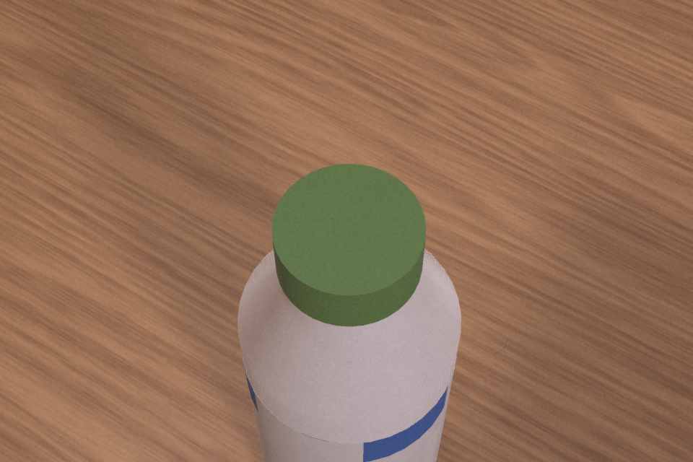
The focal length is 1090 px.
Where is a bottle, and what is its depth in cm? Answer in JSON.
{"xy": [349, 325], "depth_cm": 21.4}
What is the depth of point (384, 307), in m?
0.211
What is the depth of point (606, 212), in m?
0.361
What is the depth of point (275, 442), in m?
0.262
